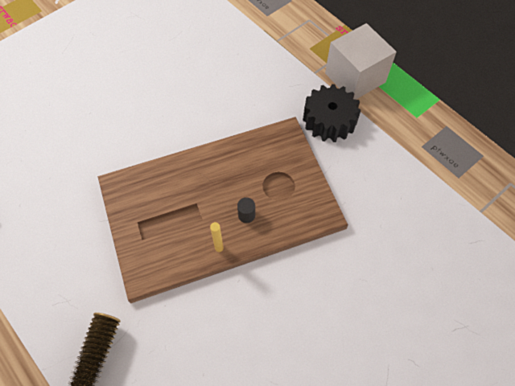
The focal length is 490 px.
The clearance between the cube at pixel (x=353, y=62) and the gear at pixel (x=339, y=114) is 0.006 m.
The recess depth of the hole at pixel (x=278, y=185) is 0.005 m.
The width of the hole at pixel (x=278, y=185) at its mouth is 0.026 m.
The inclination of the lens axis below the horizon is 63°.
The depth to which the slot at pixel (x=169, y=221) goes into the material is 0.005 m.
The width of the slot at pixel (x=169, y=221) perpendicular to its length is 0.016 m.
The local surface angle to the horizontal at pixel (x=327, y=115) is 0°.
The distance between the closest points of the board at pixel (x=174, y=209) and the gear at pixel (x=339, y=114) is 0.006 m.
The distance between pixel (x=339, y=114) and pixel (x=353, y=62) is 0.045 m.
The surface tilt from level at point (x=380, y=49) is 0°.
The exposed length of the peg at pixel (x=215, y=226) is 0.041 m.
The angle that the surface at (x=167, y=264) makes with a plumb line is 90°.
